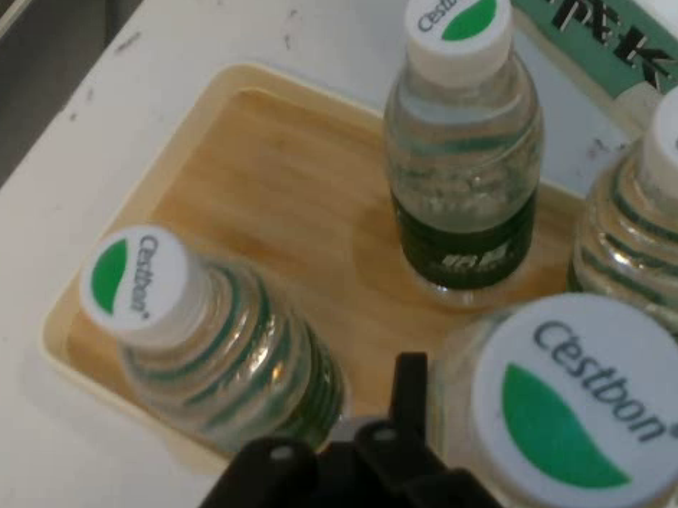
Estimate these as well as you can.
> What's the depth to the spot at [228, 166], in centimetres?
Around 47.9 cm.
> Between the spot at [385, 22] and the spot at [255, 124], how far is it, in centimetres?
It comes to 9.7 cm.
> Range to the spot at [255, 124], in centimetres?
I'd estimate 48.6 cm.
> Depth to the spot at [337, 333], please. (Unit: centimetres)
42.6 cm from the camera.
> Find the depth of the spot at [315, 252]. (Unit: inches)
The camera is 17.6 in from the spot at [315, 252].
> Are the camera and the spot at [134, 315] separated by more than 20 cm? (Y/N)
Y.
